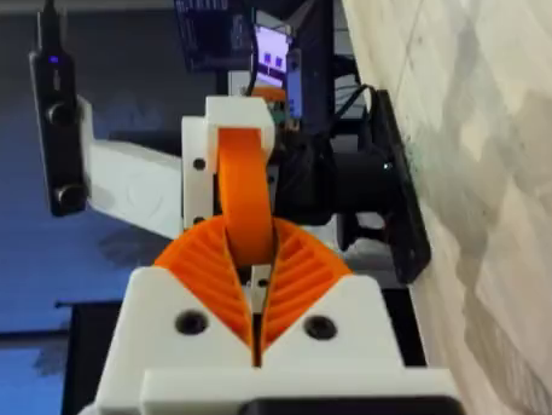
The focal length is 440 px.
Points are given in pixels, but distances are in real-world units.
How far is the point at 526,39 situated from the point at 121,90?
269.2 centimetres

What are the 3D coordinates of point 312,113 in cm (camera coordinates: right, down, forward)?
(7.6, -20.0, 94.0)

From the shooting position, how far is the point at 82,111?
12.22 inches

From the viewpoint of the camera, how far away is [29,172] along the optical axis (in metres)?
2.39

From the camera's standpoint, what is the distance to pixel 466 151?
0.32m

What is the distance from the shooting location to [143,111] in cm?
259.0

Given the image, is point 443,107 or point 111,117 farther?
point 111,117

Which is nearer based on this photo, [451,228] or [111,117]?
[451,228]

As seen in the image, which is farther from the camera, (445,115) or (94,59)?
(94,59)

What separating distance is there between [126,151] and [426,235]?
0.852ft

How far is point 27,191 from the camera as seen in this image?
7.696 feet

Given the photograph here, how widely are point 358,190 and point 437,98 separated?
0.359 feet

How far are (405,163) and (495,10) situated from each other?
0.562ft

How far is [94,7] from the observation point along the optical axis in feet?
9.22

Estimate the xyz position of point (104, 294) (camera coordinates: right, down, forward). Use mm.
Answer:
(-863, 438, 2176)

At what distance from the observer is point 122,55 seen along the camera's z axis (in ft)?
8.94

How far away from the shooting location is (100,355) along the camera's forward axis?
5.448 feet

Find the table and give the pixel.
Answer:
(509, 169)
